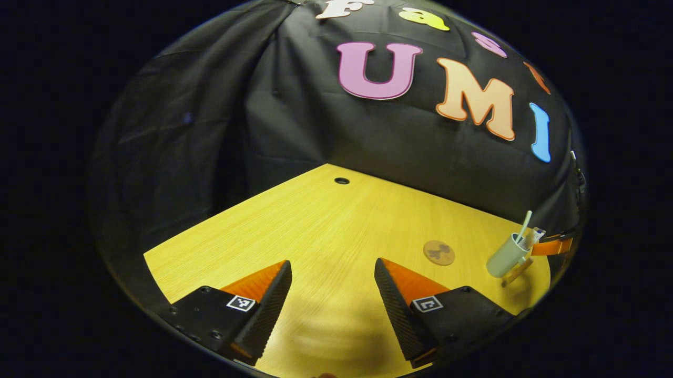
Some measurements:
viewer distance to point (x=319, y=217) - 36.1 centimeters
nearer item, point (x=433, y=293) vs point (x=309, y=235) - point (x=433, y=293)
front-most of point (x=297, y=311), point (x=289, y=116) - point (x=297, y=311)
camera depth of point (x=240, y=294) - 7.3 centimeters
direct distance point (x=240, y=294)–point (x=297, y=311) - 12.8 centimeters
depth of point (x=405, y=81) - 42.1 centimeters
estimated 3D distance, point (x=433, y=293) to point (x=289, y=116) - 74.9 centimeters
